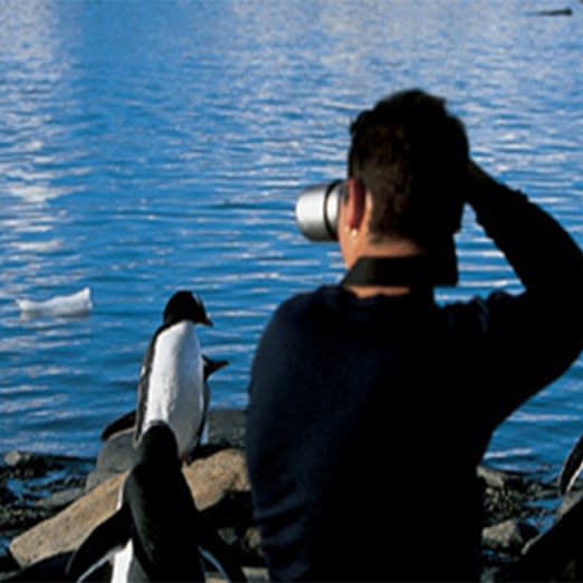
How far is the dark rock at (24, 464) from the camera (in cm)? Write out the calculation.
Edge pixels: (0, 464), (47, 465)
Actual size ≈ 25.3 cm
Size in pixels = sqrt((47 - 0)^2 + (465 - 464)^2) = 47 px
Focal length ≈ 1680 px
Distance = focal length * actual size / size in pixels = 1680 * 25.3 / 47 = 904.3 cm
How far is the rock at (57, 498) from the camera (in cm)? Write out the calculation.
Edge pixels: (37, 504), (83, 492)
Actual size ≈ 23.1 cm
Size in pixels = sqrt((83 - 37)^2 + (504 - 492)^2) = 48 px
Distance = focal length * actual size / size in pixels = 1680 * 23.1 / 48 = 808.5 cm
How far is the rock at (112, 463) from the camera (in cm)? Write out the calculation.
Edge pixels: (133, 428), (86, 490)
Actual size ≈ 40.1 cm
Size in pixels = sqrt((133 - 86)^2 + (490 - 428)^2) = 78 px
Distance = focal length * actual size / size in pixels = 1680 * 40.1 / 78 = 863.7 cm
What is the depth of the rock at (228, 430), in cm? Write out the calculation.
Edge pixels: (206, 427), (245, 427)
Actual size ≈ 22.3 cm
Size in pixels = 245 - 206 = 39 px
Distance = focal length * actual size / size in pixels = 1680 * 22.3 / 39 = 960.6 cm
